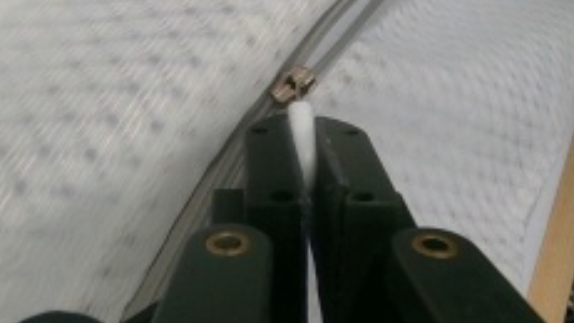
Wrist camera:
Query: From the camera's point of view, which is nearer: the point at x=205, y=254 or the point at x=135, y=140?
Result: point at x=205, y=254
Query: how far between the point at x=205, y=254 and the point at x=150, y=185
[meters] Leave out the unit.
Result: 0.070
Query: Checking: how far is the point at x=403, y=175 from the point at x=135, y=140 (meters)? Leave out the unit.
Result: 0.086
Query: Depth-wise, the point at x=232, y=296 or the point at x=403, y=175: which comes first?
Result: point at x=232, y=296
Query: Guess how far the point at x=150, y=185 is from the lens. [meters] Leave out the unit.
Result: 0.139
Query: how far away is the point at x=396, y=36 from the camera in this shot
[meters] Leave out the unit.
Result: 0.202
